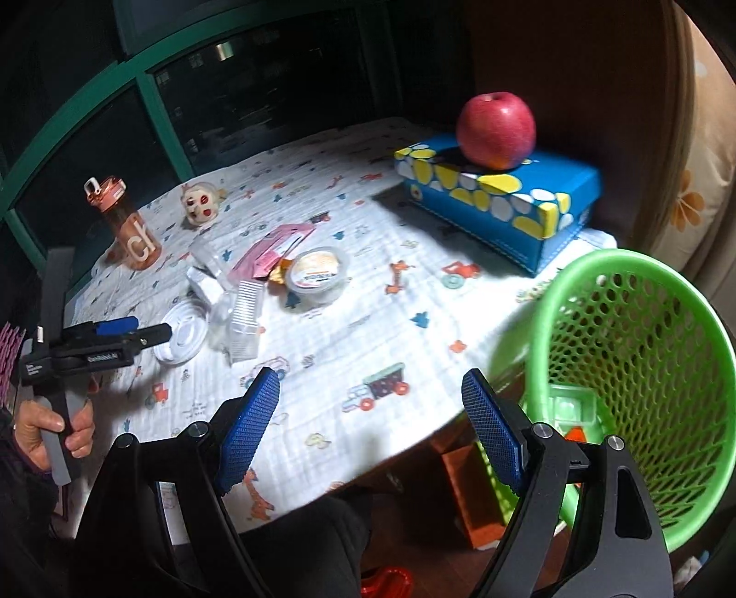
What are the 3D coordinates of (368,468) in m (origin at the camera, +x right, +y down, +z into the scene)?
(-0.002, 0.121, 0.175)

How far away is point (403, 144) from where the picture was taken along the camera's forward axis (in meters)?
0.572

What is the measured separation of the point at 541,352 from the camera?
0.500 feet

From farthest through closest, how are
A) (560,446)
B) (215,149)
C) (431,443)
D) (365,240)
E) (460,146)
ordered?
1. (215,149)
2. (365,240)
3. (460,146)
4. (431,443)
5. (560,446)

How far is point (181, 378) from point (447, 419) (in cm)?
28.5

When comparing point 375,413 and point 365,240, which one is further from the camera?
point 365,240

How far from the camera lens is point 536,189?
215 millimetres

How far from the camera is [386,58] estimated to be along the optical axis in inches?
23.75

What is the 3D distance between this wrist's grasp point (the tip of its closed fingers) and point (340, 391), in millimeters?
107

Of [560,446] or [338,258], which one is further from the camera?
[338,258]

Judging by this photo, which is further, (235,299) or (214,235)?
(214,235)

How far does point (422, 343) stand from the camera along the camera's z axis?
0.238 metres

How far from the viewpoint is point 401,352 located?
0.779 feet

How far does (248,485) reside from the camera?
0.176 m

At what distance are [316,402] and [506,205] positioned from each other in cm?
24.1

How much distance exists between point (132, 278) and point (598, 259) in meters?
0.761

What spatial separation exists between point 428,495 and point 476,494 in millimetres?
329

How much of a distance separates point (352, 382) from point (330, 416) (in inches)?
1.34

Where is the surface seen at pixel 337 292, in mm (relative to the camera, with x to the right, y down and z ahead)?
(-34, -4, 292)

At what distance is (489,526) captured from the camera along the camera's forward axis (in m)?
0.300

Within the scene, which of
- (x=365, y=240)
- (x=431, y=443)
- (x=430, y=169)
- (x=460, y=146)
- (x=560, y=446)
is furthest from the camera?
(x=365, y=240)

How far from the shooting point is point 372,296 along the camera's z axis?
0.291 m

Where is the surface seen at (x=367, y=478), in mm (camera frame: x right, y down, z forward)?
(-2, 131, 174)

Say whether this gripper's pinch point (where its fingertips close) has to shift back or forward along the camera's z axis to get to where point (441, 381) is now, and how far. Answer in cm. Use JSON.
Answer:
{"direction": "forward", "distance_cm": 8.1}

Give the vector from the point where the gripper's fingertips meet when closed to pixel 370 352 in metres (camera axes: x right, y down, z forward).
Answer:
(-0.001, 0.012, 0.114)

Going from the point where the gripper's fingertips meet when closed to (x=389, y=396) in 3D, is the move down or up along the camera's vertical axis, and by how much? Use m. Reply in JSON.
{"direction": "down", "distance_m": 0.041}

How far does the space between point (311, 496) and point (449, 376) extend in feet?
0.460
